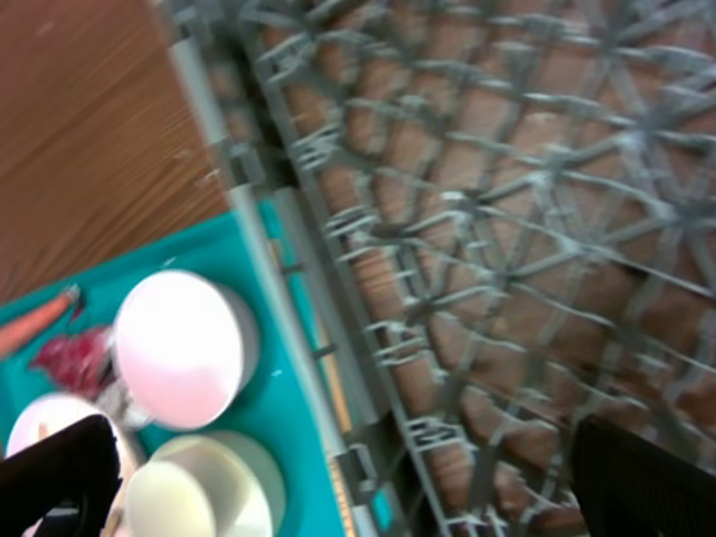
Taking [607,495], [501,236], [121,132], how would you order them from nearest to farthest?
[607,495], [501,236], [121,132]

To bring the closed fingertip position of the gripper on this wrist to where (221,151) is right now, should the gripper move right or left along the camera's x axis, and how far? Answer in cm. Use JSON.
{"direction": "left", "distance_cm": 7.5}

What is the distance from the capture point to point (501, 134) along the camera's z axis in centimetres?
31.1

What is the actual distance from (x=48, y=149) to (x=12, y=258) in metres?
0.124

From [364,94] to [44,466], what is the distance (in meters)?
0.316

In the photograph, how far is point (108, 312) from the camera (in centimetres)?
44.7

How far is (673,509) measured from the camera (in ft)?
0.226

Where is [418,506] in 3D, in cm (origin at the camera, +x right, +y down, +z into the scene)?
(4.0, 15.6, 31.8)

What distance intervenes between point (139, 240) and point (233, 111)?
0.199 metres

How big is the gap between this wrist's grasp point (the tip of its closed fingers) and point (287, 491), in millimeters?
336

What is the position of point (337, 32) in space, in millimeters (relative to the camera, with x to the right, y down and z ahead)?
(-14, -168, 342)

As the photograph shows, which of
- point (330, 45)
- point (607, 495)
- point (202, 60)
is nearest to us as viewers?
point (607, 495)

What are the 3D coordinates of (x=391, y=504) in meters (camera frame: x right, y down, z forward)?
(0.020, 0.140, 0.286)

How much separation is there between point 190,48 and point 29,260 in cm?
33.9

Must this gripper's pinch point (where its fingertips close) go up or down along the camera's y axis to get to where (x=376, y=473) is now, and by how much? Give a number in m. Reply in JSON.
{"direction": "down", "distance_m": 0.085}

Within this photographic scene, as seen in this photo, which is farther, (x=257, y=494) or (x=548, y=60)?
(x=257, y=494)

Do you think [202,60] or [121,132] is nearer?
[202,60]

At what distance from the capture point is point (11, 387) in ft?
1.645

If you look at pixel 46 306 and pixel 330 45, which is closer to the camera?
pixel 330 45

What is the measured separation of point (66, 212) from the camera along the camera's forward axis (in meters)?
0.463

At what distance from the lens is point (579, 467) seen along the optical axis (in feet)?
0.311

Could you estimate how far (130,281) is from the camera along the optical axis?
436mm

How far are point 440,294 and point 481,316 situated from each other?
30 millimetres

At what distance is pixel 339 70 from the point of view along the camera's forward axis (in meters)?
0.347

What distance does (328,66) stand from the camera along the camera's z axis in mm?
350

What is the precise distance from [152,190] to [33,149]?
16.1 cm

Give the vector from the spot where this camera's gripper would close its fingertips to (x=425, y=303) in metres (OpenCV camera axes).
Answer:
(0.049, -0.011, 0.238)
